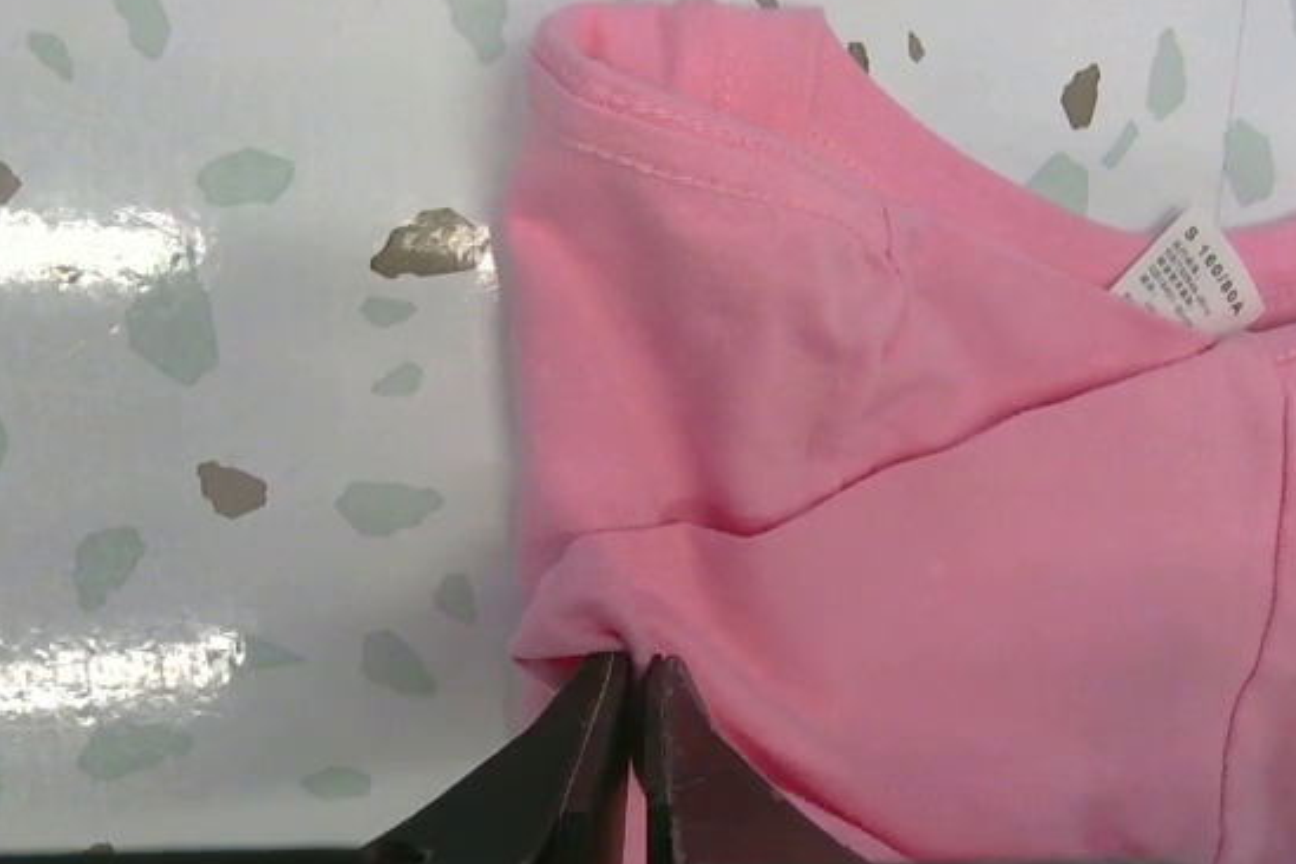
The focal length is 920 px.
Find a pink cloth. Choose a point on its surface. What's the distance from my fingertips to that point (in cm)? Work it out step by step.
Where the fingertips would meet: at (637, 669), depth ≈ 14.8 cm
Pink cloth: at (1032, 570), depth ≈ 19.1 cm
Ahead = object depth - fingertip depth = 19.1 - 14.8 = 4.3 cm
Right of the fingertips ≈ 8.0 cm
Down from the fingertips ≈ -1.3 cm
Distance = sqrt(ahead^2 + right^2 + down^2) = sqrt(4.3^2 + 8.0^2 + (-1.3)^2) = 9.2 cm
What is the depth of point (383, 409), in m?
0.156
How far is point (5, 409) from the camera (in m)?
0.139
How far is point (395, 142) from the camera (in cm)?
14.8
